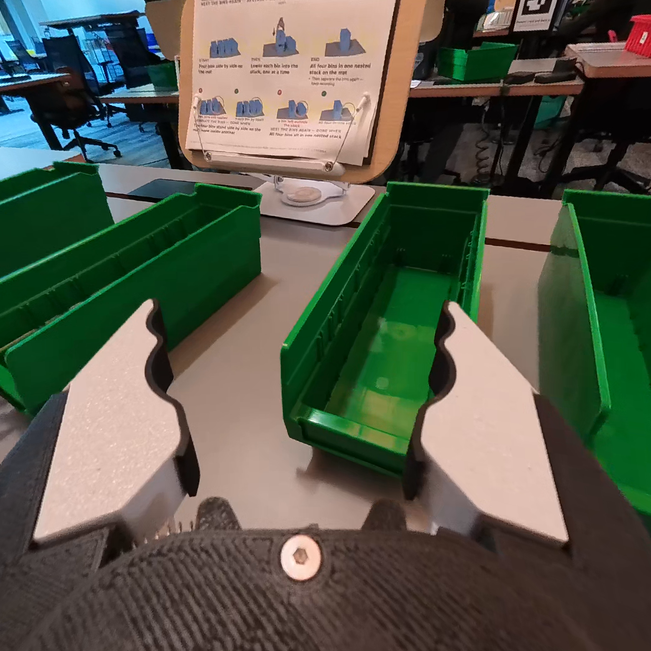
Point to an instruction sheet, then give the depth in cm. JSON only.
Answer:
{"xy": [290, 39], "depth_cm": 42.7}

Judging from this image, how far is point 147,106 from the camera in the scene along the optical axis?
195.2 cm

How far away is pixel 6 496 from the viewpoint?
0.187 feet

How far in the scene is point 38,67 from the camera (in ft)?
12.368

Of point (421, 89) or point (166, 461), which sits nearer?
point (166, 461)

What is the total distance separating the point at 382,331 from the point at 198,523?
30.8 centimetres

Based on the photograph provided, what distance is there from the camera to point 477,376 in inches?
3.60

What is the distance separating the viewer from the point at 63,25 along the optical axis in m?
3.803

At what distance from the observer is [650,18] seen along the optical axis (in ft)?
4.226

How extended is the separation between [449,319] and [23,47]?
22.617 feet

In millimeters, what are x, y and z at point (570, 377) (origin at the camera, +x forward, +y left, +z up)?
(224, -153, -33)

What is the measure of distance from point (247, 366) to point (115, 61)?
5.682 metres

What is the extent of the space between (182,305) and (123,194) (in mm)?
513

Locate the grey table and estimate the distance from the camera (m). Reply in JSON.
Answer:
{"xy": [238, 412], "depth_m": 0.285}

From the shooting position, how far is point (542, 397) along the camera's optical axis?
0.284 feet

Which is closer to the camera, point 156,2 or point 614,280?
point 614,280

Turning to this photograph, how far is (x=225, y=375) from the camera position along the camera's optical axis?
315 millimetres

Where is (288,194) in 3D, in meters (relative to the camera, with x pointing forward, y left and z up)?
(0.604, 0.068, 0.237)

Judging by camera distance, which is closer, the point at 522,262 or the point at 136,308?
the point at 136,308
